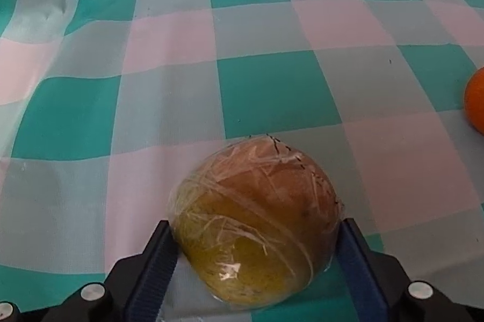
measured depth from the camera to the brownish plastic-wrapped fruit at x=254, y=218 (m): 0.098
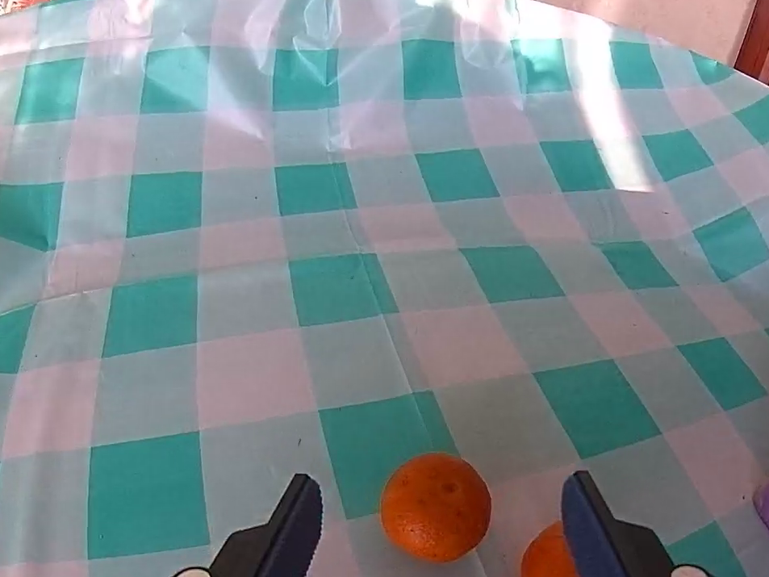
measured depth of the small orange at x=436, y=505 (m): 0.168
